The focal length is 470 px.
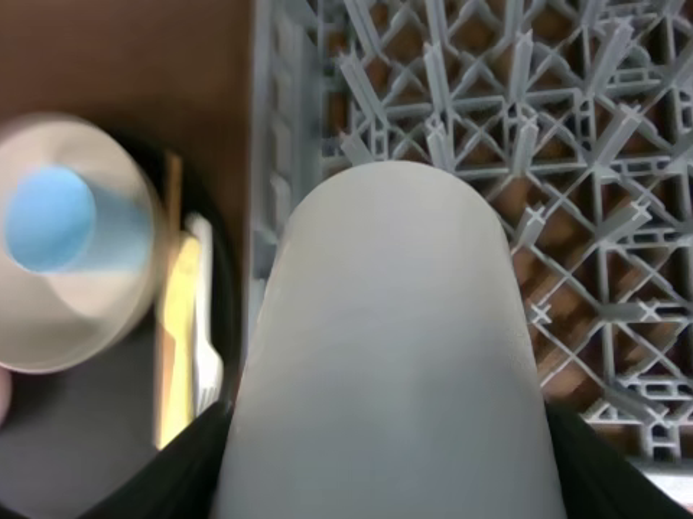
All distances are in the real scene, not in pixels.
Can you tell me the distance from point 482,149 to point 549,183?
0.05m

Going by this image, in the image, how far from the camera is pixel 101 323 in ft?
1.38

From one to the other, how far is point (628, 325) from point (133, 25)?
497 mm

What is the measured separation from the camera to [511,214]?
330 millimetres

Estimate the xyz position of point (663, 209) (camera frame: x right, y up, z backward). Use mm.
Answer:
(210, 33, -293)

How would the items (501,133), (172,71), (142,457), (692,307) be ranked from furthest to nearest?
(172,71) → (501,133) → (692,307) → (142,457)

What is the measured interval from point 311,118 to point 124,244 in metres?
0.17

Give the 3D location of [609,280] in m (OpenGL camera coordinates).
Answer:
(0.177, -0.014, -0.301)

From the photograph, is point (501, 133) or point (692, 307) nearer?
point (692, 307)

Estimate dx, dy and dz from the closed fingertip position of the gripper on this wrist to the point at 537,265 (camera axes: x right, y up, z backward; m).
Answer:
(0.128, 0.030, -0.226)

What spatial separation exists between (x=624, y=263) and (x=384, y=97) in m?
0.21

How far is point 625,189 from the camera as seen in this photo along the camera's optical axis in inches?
12.04

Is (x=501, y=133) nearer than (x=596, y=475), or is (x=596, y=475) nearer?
(x=596, y=475)

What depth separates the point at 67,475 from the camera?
412mm

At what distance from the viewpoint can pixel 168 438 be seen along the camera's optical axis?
77 mm

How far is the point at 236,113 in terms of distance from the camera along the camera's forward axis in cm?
41.3

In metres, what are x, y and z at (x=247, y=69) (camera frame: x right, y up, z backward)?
(-0.085, 0.166, -0.415)

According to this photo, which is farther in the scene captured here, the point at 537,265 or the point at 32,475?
the point at 32,475

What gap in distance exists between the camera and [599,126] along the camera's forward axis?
0.31 meters

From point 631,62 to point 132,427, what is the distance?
18.73 inches

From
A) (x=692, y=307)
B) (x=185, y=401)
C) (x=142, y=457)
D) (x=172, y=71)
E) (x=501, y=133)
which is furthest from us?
(x=172, y=71)

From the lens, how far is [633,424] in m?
0.29

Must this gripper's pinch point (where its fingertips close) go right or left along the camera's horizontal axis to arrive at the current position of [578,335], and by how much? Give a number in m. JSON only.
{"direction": "right", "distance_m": 0.149}

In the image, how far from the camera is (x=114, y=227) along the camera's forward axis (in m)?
0.36

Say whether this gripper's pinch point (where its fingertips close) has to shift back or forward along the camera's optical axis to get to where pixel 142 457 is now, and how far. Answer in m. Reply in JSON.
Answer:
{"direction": "back", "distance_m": 0.024}

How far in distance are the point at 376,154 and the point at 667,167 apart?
0.665 feet

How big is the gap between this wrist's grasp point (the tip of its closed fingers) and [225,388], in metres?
0.29
